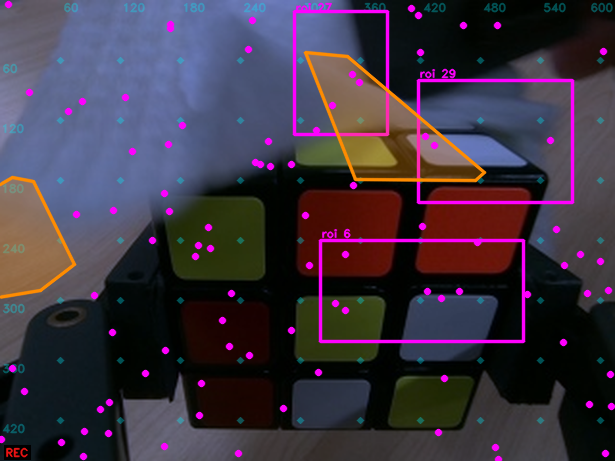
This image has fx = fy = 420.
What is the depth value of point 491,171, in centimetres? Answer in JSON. {"value_cm": 6.9}
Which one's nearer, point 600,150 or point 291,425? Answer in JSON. {"value": "point 291,425"}
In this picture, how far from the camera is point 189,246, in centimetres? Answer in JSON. {"value_cm": 7.1}
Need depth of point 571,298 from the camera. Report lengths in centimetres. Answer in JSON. {"value_cm": 7.5}
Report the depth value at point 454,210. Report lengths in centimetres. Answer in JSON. {"value_cm": 7.0}
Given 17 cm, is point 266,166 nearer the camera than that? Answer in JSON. {"value": true}
